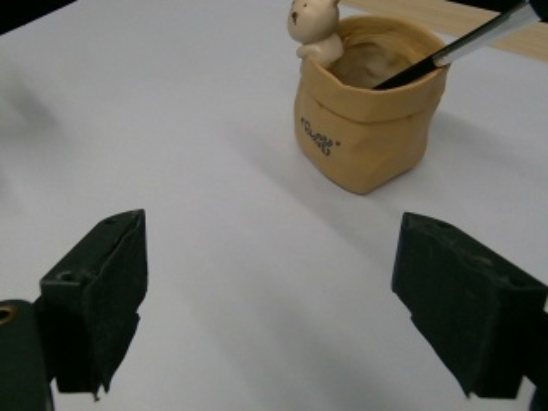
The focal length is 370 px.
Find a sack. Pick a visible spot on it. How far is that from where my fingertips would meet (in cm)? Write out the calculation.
Where the fingertips would meet: at (263, 234), depth: about 11.2 cm
Sack: at (369, 117), depth: about 18.3 cm
Forward = object depth - fingertip depth = 18.3 - 11.2 = 7.1 cm
Right of the fingertips: about 5.8 cm
Down from the fingertips: about -5.2 cm
Distance = sqrt(forward^2 + right^2 + down^2) = sqrt(7.1^2 + 5.8^2 + (-5.2)^2) = 10.5 cm
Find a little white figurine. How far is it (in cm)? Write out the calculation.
Pixel: (317, 29)
Edge pixels: (290, 33), (336, 33)
Size in the image = 336 - 290 = 46 px
Physical size: about 2.4 cm
Distance = focal length * physical size / size in the image = 370 * 2.4 / 46 = 19.3 cm
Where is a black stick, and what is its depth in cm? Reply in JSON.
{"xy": [463, 43], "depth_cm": 16.0}
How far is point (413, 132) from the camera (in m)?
0.198
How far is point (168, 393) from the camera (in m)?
0.178
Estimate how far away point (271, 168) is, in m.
0.256
